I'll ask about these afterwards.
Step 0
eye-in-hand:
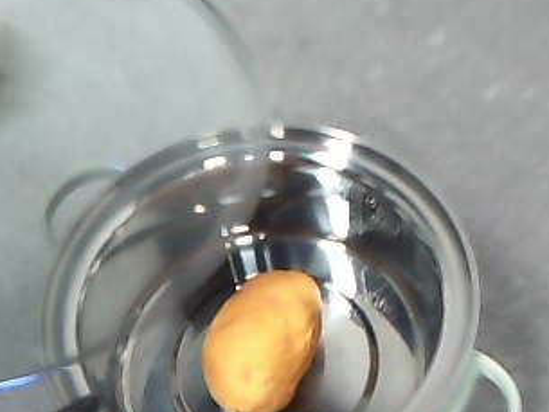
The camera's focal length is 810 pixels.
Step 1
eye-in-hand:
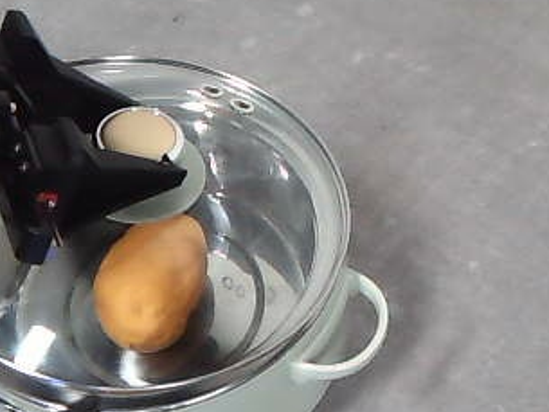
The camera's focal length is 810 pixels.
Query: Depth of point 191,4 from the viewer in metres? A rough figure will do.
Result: 0.81 metres
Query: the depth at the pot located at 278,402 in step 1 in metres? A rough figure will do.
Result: 0.46 metres
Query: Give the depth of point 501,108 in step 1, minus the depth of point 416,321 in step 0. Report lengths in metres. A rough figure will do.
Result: 0.21 metres
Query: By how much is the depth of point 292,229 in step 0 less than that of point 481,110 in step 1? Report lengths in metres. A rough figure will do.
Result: 0.18 metres
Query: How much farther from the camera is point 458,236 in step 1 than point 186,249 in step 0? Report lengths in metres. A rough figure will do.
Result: 0.10 metres
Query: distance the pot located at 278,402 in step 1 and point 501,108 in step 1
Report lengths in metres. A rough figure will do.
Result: 0.38 metres
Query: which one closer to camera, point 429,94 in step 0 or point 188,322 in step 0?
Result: Point 188,322 in step 0
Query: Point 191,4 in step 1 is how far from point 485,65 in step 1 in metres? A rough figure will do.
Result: 0.29 metres
